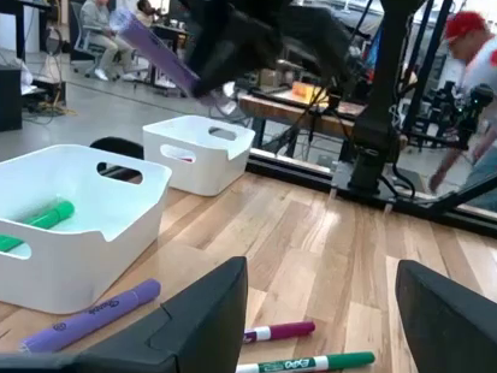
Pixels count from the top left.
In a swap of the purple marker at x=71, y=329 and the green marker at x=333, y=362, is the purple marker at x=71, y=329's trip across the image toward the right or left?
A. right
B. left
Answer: A
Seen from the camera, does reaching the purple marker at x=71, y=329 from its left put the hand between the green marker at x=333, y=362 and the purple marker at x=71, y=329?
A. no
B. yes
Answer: A
